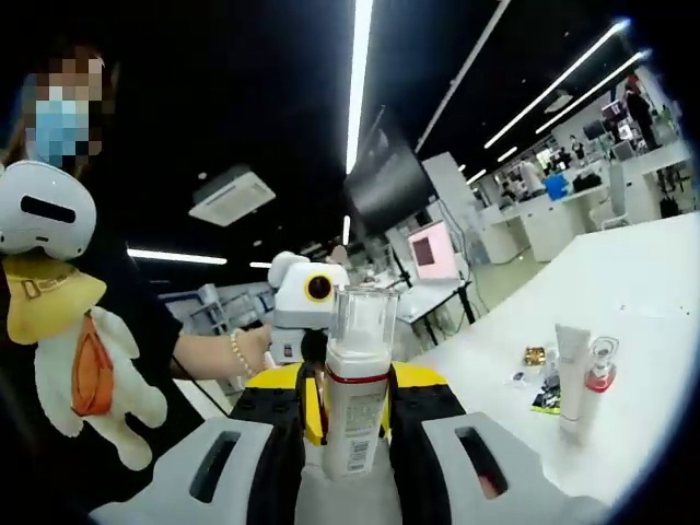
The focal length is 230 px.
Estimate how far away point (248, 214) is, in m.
3.54
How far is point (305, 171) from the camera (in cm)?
308.0
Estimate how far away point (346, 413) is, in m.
0.10
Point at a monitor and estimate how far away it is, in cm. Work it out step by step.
Pixel: (431, 245)
Endpoints: (425, 227), (440, 279)
Span in the image = √((440 - 425)² + (279 - 227)²) = 54 px
True span ≈ 22.0 cm
Distance = focal length × true span / span in the image = 230 × 22.0 / 54 = 93.7 cm
